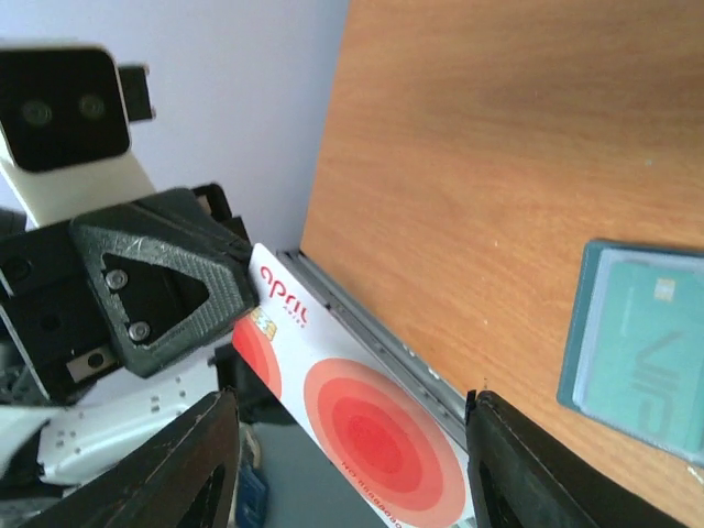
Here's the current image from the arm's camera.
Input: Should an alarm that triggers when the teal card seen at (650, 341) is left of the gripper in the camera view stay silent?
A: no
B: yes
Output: B: yes
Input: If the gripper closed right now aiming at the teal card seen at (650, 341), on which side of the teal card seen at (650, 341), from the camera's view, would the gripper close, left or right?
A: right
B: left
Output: B: left
